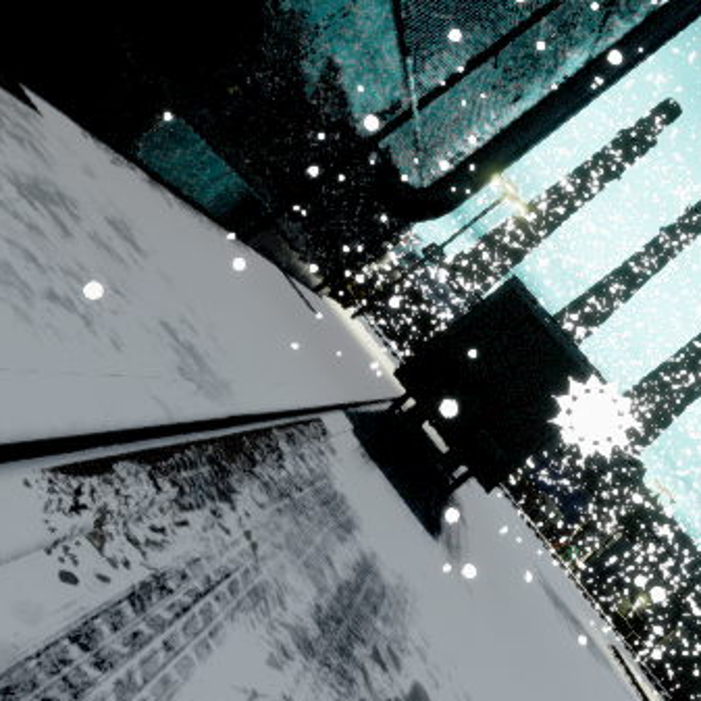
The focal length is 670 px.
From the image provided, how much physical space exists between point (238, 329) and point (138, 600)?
16.6 ft

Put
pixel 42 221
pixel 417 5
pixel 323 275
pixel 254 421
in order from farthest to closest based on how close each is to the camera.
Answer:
pixel 323 275 → pixel 417 5 → pixel 254 421 → pixel 42 221

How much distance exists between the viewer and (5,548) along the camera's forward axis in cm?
295

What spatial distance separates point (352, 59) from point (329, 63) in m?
0.57

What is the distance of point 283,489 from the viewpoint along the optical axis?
6.65 meters

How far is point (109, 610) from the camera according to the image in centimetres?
335

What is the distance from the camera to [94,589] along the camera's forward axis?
3373 millimetres

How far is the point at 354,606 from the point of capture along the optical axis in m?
6.14

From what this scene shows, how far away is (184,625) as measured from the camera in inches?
149

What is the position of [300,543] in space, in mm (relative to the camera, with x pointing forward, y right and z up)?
(6022, -365, -1584)

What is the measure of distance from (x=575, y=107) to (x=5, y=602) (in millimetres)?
17986

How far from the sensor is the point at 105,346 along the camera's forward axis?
4551 mm

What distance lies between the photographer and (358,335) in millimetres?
27599

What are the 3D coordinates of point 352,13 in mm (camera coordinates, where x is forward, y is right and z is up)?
(10329, 37, 5487)

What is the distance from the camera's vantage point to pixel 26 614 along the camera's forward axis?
294 centimetres

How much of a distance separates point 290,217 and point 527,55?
25.9ft

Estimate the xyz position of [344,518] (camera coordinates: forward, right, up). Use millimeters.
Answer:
(7776, -5, -1808)

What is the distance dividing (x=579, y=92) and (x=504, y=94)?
227 cm

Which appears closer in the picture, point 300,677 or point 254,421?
point 300,677

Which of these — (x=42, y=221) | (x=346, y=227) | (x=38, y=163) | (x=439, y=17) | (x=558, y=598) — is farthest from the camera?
(x=558, y=598)

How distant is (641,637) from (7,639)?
5731 cm

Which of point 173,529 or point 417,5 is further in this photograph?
point 417,5

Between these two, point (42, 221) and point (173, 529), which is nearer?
point (173, 529)
